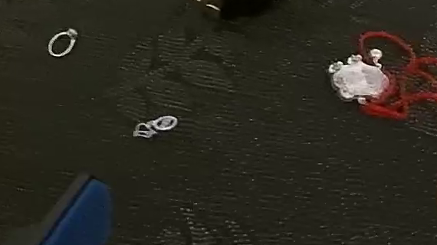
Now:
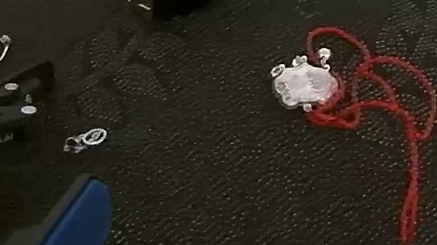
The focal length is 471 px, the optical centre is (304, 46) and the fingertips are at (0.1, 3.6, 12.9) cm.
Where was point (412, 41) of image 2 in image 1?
out of view
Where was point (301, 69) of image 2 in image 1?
[357, 66]
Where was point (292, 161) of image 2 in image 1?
[349, 147]
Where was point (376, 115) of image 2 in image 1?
[421, 109]
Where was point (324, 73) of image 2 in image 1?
[376, 70]
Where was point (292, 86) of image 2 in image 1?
[349, 81]
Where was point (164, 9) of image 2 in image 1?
[229, 10]
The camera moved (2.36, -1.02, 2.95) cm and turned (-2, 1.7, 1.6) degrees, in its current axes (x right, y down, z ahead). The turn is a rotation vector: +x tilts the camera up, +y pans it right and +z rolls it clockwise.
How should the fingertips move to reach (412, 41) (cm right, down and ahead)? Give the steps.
In image 1: out of view, so can't triangulate
Estimated depth ≈ 26.3 cm
Right of the camera ≈ 6.2 cm
Down from the camera ≈ -0.2 cm
From the fingertips = (right, down, depth) - fingertips = (6.2, -0.2, 26.3) - (0.1, 3.6, 12.9) = (6.1, -3.8, 13.4) cm
Between the fingers? no
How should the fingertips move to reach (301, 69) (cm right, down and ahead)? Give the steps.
In image 1: (357, 66)
Lens distortion: small
Corrected for the turn = (357, 66) rotated by (2, -1.7, -1.6) degrees = (343, 48)
Shift in x = 343 - 301 = 42 px
Pixels from centre = 343 - 304 = 39 px
Depth = (focal length · move right - pixels from centre · move ahead) / shift = (471 · 2.36 - 39 · 2.95) / 42 = (1111.56 - 115.05) / 42 = 996.51 / 42 = 23.7 cm
Right of the camera = (x - centre x) · depth / focal length = (301 - 304) · 23.7 / 471 = -0.2 cm
Down from the camera = (y - centre y) · depth / focal length = (69 - 46) · 23.7 / 471 = 1.2 cm
From the fingertips = (right, down, depth) - fingertips = (-0.2, 1.2, 23.7) - (0.1, 3.6, 12.9) = (-0.3, -2.4, 10.8) cm
Between the fingers? no
